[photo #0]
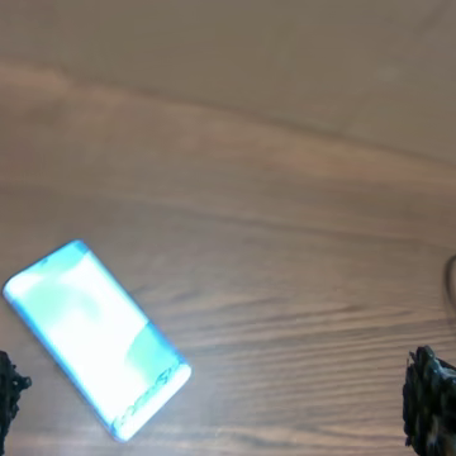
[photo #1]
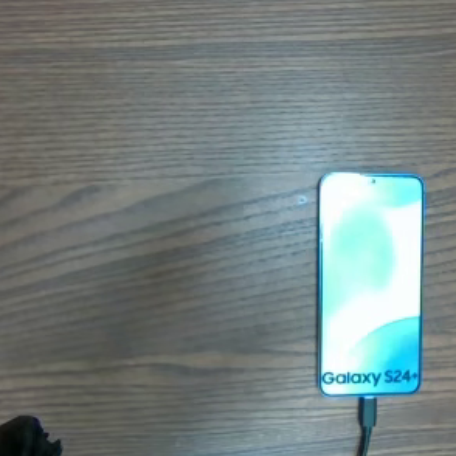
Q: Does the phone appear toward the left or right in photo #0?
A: Left.
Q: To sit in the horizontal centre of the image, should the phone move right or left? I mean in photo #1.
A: Left.
